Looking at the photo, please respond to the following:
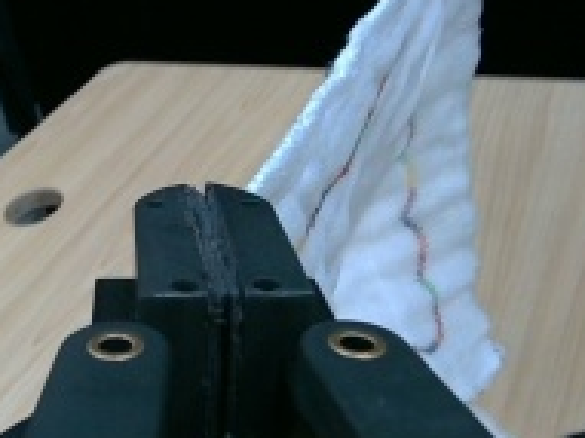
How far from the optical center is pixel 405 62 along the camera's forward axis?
0.536 feet

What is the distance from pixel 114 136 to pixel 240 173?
14.1 centimetres

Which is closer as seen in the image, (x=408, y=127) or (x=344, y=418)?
(x=344, y=418)

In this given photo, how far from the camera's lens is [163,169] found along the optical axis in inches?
20.99

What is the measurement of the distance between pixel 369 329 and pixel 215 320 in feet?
0.063

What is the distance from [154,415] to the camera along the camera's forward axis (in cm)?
6.4

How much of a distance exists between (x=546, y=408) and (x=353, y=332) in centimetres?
28.6

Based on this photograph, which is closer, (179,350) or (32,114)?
(179,350)

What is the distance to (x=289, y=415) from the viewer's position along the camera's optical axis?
8.6 centimetres

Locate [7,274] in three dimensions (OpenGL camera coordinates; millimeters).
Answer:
(-201, -38, -443)

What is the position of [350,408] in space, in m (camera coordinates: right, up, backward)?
(0.006, -0.019, -0.068)

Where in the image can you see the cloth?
(393,182)

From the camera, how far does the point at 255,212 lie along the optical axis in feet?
0.362

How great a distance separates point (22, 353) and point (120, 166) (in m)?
0.206

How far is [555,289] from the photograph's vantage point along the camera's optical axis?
39.7 centimetres

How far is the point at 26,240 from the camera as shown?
1.549ft

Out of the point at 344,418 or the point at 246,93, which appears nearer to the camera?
the point at 344,418

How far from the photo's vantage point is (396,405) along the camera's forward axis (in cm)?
6.9
